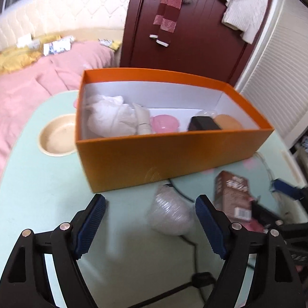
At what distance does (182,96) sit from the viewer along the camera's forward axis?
0.737ft

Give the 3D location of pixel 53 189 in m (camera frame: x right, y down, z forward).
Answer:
(-0.097, 0.034, 0.114)

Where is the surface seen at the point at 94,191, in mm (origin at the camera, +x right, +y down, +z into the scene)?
(-54, 34, 121)

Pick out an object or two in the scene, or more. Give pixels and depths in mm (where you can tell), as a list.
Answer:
- pale green table (39,189): 108 mm
- black cable (188,240)
- brown card box (232,192): 131 mm
- tan disc (228,121): 200 mm
- pink bed (8,95)
- cream bowl (58,135): 173 mm

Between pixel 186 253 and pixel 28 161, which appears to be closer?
pixel 186 253

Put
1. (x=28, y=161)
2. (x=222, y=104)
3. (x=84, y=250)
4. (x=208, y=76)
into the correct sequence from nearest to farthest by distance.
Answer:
1. (x=84, y=250)
2. (x=28, y=161)
3. (x=222, y=104)
4. (x=208, y=76)

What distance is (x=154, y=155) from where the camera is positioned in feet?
0.351

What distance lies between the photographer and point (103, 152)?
0.088 metres

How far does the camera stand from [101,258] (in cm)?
8.8

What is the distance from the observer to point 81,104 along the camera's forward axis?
10.8 cm

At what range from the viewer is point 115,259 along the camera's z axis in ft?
0.295

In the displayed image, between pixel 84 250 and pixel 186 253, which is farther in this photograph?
pixel 186 253

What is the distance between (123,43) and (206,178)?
0.867m

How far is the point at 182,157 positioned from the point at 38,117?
0.215 meters

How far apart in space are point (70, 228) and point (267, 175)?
271 millimetres

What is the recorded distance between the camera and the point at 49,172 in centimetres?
12.4

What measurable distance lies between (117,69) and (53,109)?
0.411 ft

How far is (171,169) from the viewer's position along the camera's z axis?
0.434 feet
